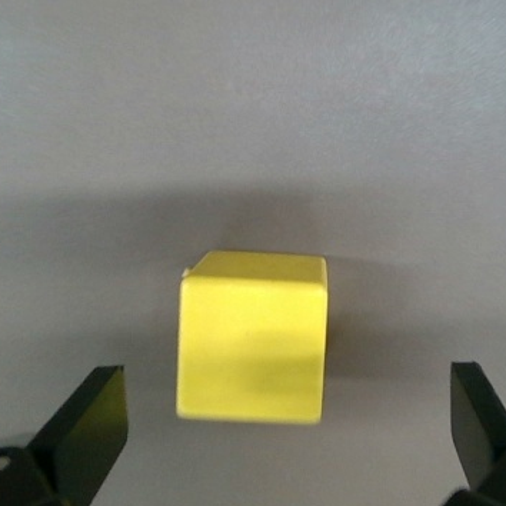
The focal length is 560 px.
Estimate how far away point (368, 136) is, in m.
0.226
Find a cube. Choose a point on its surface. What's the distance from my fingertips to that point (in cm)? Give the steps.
Where the fingertips would meet: at (288, 375), depth ≈ 16.4 cm
Cube: at (252, 335), depth ≈ 18.2 cm
Forward = object depth - fingertip depth = 18.2 - 16.4 = 1.8 cm
Right of the fingertips ≈ -1.3 cm
Down from the fingertips ≈ -0.6 cm
Distance = √(forward² + right² + down²) = √(1.8² + (-1.3)² + (-0.6)²) = 2.3 cm
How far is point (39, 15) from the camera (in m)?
0.227
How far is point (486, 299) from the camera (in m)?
0.229
